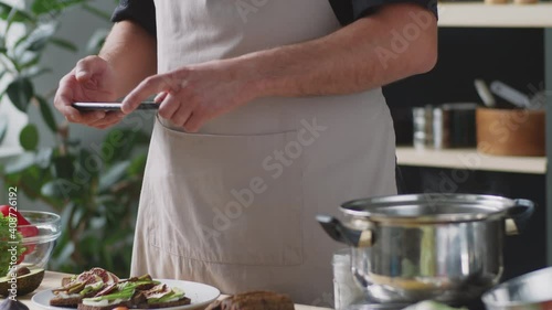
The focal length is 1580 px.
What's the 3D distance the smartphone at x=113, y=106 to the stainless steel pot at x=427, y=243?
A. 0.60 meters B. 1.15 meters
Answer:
A. 0.60 meters
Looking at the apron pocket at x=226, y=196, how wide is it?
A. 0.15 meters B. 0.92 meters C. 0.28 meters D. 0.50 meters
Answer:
C. 0.28 meters
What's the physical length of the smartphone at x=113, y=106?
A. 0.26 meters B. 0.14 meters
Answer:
B. 0.14 meters
